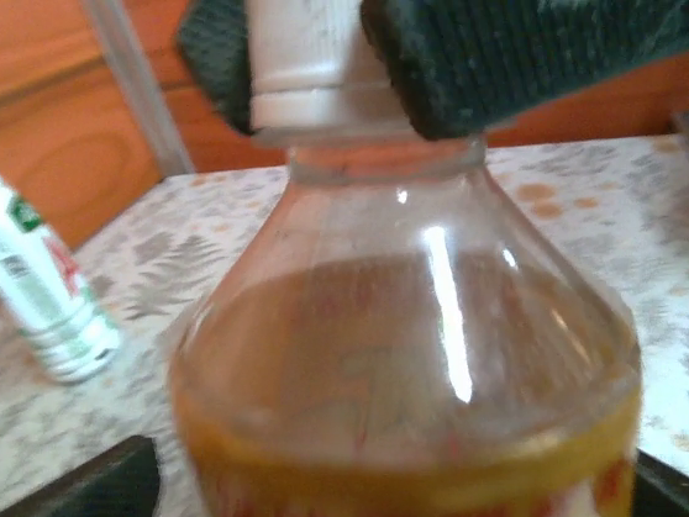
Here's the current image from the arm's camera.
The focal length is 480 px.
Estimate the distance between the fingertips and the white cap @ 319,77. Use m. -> 0.072m
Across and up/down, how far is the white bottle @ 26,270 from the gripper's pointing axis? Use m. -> 0.244m left, 0.065m down
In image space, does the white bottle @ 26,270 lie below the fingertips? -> no
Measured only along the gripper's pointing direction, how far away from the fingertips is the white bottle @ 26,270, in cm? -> 24.2cm
